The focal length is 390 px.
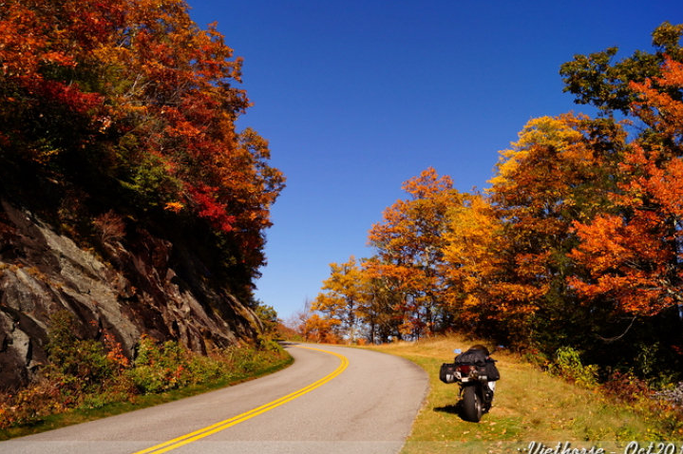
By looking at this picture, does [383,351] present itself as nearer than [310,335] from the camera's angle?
Yes

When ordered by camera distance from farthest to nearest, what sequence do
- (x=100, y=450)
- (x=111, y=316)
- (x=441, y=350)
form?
(x=441, y=350) > (x=111, y=316) > (x=100, y=450)

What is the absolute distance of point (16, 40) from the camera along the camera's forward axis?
899 centimetres

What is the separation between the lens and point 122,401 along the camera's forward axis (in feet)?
32.1

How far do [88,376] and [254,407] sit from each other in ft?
13.3

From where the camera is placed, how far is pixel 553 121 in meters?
23.7

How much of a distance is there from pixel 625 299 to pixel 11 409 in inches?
698

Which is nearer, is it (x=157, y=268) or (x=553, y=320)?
(x=157, y=268)

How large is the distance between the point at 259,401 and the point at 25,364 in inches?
206

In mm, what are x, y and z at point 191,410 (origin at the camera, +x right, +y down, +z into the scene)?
(-3496, 4286, 9209)

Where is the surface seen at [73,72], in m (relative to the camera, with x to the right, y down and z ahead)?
(-8.85, -5.10, 13.13)

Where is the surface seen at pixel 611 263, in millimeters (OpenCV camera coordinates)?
(10018, 1360, 14472)

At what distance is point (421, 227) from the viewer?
34066mm

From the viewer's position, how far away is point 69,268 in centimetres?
1152

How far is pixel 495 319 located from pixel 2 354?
88.8 feet

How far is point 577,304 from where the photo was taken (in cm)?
1848

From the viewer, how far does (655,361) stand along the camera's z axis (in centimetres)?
1555

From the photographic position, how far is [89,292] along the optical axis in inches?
457

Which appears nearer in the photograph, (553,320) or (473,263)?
(553,320)

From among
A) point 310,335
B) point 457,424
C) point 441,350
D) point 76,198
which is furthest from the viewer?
point 310,335

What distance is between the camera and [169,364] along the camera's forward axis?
12.1 metres

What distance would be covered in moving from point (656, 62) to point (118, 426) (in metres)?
23.6

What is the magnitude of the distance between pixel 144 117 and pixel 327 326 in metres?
41.0
